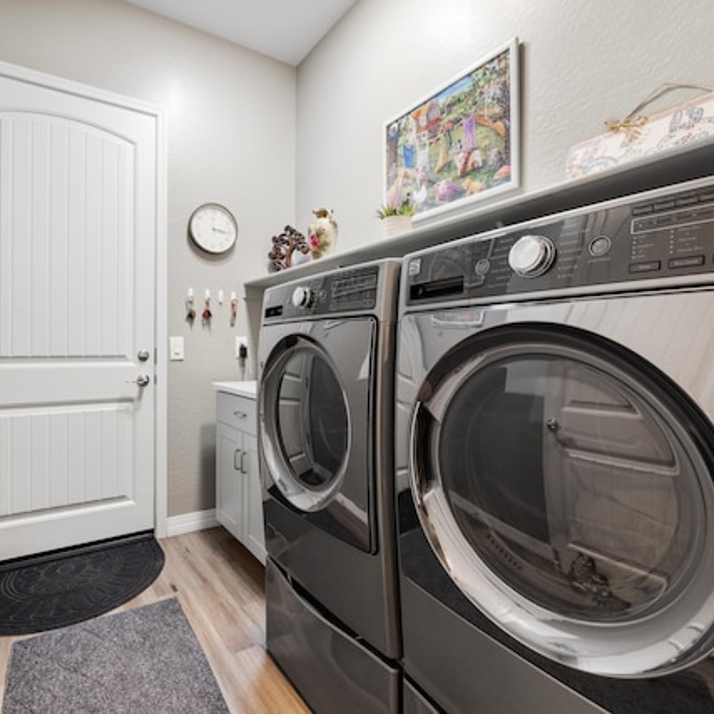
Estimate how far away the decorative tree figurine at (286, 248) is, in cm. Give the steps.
Opposite edges: (288, 225), (288, 267)
Real size ≈ 24.7 cm
Size in the image = 267 - 225 = 42 px
Focal length ≈ 440 px
Distance = focal length * real size / size in the image = 440 * 24.7 / 42 = 258.8 cm
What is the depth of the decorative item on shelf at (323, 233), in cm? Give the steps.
Opposite edges: (322, 207), (320, 258)
Real size ≈ 25.8 cm
Size in the image = sqrt((322 - 320)^2 + (258 - 207)^2) = 51 px
Distance = focal length * real size / size in the image = 440 * 25.8 / 51 = 222.6 cm
